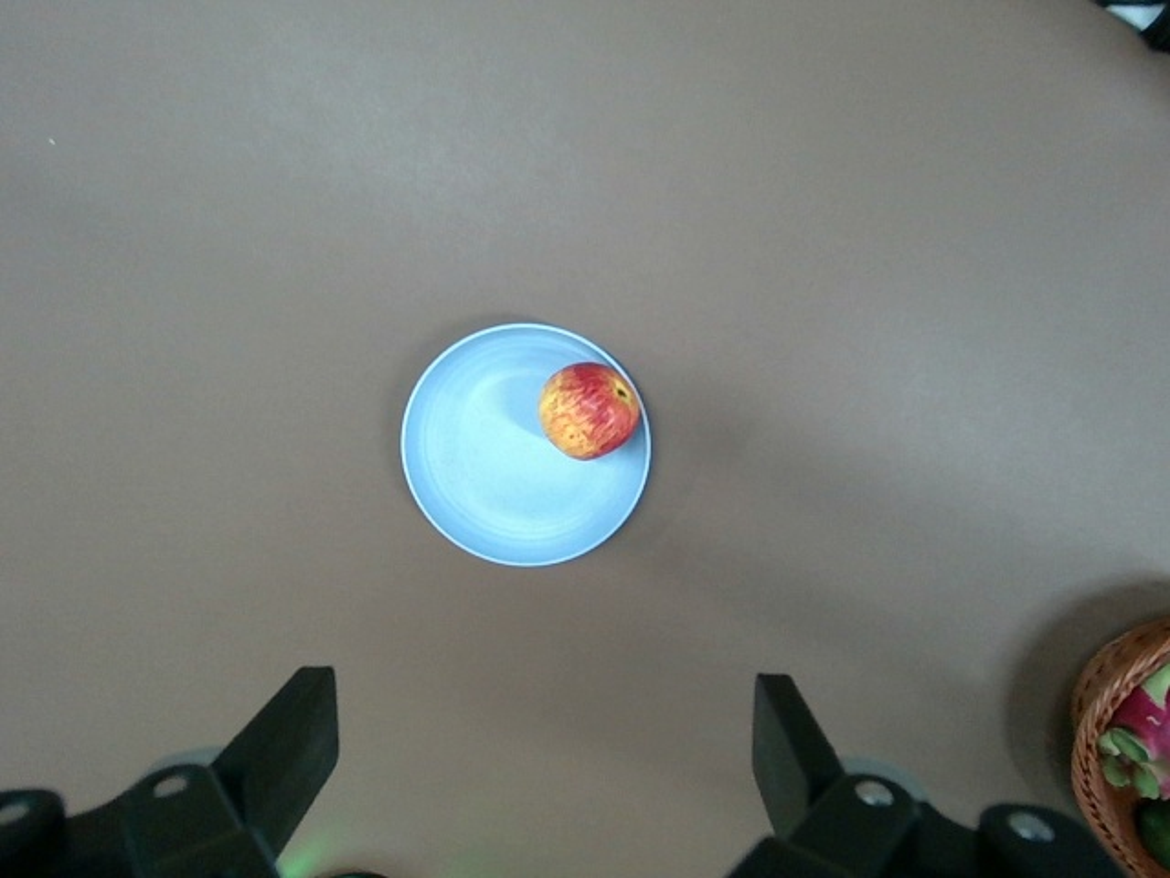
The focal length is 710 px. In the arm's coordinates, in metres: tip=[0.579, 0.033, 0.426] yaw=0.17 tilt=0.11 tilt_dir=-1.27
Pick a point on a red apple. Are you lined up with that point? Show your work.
Red apple: pixel (591, 408)
Spot straight below the gripper: (569, 437)
Offset right in the image ≈ 0.016 m
Offset up in the image ≈ 0.022 m
Image right, in the arm's axes = (cos(yaw), sin(yaw)) = (cos(0.17), sin(0.17)) = (0.986, 0.169)
Image up, in the arm's axes = (-sin(yaw), cos(yaw)) = (-0.169, 0.986)
Move = offset right × image right + offset up × image up = 0.016 × (0.986, 0.169) + 0.022 × (-0.169, 0.986) = (0.012, 0.024) m
Target = tip + move = (0.579, 0.033) + (0.012, 0.024) = (0.591, 0.057) m
Length of the move = √(0.012² + 0.024²) = 0.027 m
Lined up (within 0.02 m)? 0.027 ≥ 0.02, so no
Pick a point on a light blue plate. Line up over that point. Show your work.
Light blue plate: pixel (479, 480)
Spot straight below the gripper: (569, 437)
Offset right in the image ≈ -0.077 m
Offset up in the image ≈ -0.047 m
Image right, in the arm's axes = (cos(yaw), sin(yaw)) = (cos(0.17), sin(0.17)) = (0.986, 0.169)
Image up, in the arm's axes = (-sin(yaw), cos(yaw)) = (-0.169, 0.986)
Move = offset right × image right + offset up × image up = -0.077 × (0.986, 0.169) + (-0.047) × (-0.169, 0.986) = (-0.068, -0.059) m
Target = tip + move = (0.579, 0.033) + (-0.068, -0.059) = (0.511, -0.026) m
Length of the move = √((-0.068)² + (-0.059)²) = 0.090 m
Lined up to begin with (within 0.02 m)? 0.090 ≥ 0.02, so no
